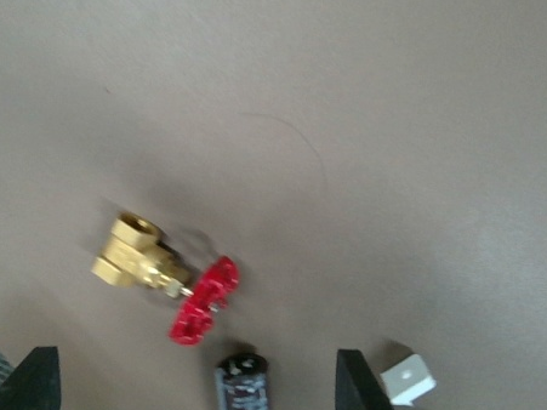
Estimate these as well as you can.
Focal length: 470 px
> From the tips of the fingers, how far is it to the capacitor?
Approx. 10.1 centimeters
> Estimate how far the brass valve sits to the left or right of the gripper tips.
Left 3.9 centimeters
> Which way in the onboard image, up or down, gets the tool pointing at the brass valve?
Up
